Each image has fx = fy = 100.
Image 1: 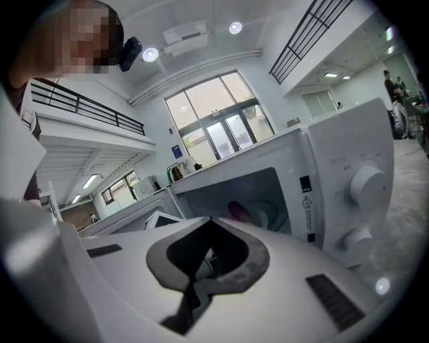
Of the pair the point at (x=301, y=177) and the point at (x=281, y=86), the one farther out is the point at (x=281, y=86).
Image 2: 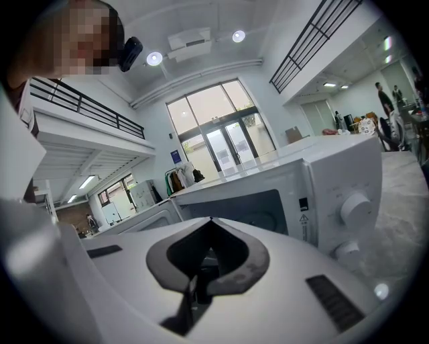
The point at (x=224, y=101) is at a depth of three hundred seventy centimetres.
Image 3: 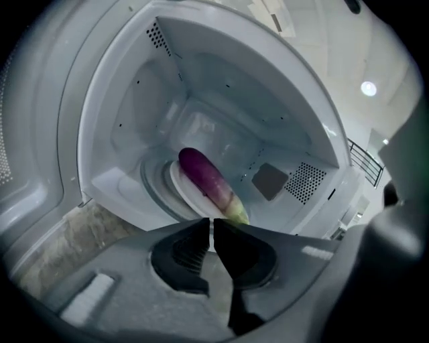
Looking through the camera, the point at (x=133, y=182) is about eleven centimetres away.
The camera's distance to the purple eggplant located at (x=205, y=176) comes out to fifteen centimetres.
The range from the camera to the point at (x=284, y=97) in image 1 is three hundred twelve centimetres.
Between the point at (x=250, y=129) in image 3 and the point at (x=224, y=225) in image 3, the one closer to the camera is the point at (x=224, y=225) in image 3.
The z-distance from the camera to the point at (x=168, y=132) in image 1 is three hundred forty-five centimetres.
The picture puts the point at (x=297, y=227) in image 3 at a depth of twelve centimetres.
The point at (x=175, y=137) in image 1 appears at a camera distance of three hundred forty-seven centimetres.
